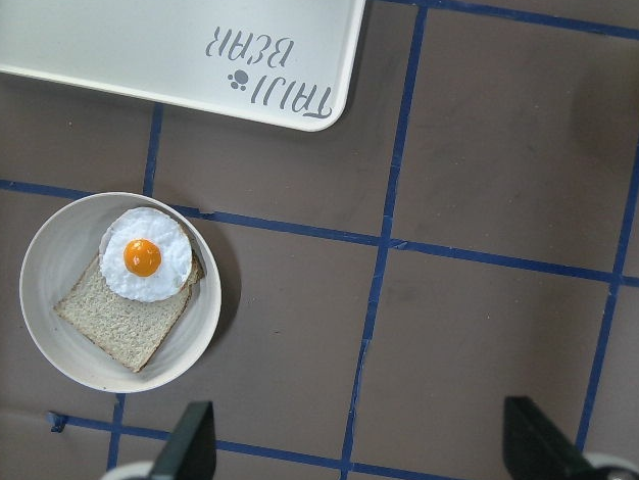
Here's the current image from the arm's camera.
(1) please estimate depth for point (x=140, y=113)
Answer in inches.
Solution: The z-distance from the camera to point (x=140, y=113) is 18.8 inches.
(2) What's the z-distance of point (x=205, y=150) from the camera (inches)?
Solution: From where the picture was taken, point (x=205, y=150) is about 18.9 inches away.
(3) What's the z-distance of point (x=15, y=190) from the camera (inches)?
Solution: Point (x=15, y=190) appears at a camera distance of 19.2 inches.
